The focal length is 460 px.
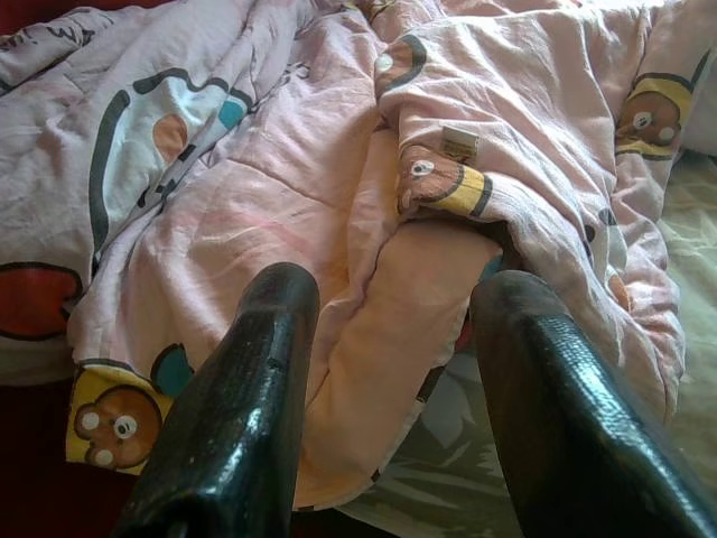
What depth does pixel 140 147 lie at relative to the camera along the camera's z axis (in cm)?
30.7

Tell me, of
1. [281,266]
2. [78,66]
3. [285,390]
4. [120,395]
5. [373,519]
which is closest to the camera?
[285,390]

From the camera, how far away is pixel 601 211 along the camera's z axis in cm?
26.3

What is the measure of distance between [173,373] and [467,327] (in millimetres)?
182

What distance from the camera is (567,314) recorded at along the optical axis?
7.8cm

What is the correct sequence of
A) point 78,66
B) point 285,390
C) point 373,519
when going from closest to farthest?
point 285,390 → point 78,66 → point 373,519

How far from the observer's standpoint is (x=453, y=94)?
11.47 inches

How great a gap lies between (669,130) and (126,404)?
1.369 ft

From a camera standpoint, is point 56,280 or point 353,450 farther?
point 56,280

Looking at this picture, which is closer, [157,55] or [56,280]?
[56,280]

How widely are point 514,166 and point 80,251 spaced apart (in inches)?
10.34

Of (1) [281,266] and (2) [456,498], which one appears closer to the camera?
(1) [281,266]

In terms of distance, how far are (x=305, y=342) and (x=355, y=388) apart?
0.503ft

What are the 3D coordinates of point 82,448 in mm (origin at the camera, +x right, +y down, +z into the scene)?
(-166, 107, 268)

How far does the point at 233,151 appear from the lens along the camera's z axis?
0.345 meters

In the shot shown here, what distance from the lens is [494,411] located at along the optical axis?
88 mm

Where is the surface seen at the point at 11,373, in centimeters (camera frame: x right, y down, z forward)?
(-23.8, 7.1, 30.7)

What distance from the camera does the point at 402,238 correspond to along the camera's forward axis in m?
0.231

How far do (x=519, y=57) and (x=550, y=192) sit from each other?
0.161 m

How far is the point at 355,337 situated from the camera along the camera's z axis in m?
0.232

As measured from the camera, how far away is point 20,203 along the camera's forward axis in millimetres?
267

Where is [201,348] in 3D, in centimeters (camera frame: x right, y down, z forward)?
(-9.7, 4.8, 27.4)

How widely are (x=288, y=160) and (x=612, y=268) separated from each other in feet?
0.759
